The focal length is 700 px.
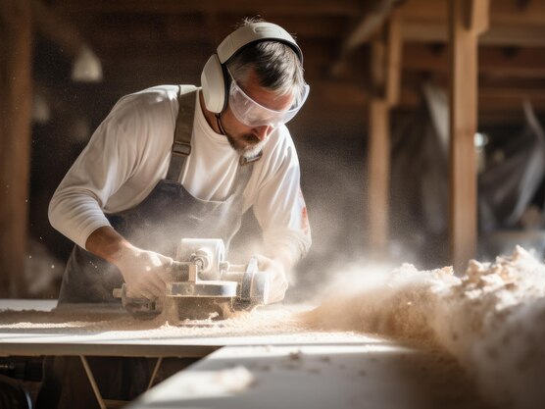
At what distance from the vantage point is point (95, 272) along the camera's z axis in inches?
128

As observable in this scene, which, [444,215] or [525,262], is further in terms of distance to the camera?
[444,215]

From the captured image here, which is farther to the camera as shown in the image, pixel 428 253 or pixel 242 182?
pixel 428 253

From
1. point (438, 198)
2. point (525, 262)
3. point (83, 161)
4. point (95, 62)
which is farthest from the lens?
point (438, 198)

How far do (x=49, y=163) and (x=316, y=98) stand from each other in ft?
15.4

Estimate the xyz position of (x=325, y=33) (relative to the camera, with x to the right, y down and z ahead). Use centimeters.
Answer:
(54, -171, 698)

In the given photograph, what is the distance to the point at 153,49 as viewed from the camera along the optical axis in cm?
384

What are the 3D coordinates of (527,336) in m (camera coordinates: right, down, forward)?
(0.57, 0.30, 1.56)

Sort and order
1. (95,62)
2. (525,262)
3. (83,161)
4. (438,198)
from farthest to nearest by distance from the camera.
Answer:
(438,198), (95,62), (83,161), (525,262)

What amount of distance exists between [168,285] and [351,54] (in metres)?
5.88

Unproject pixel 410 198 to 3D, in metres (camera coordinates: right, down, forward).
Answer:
(1.63, -0.07, 8.19)

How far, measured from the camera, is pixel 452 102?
4.48 metres

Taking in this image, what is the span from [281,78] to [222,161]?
1.75ft

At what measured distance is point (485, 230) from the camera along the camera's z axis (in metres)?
8.37

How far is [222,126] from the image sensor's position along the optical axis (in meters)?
2.97

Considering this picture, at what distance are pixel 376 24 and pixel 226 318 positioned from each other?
404 centimetres

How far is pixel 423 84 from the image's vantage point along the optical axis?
7.98 metres

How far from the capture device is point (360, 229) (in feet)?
21.1

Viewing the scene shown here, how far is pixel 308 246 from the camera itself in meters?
3.30

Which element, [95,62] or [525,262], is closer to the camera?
[525,262]

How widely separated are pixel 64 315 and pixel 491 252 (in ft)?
20.5

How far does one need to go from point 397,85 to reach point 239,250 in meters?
3.80

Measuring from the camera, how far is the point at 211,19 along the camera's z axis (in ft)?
15.2
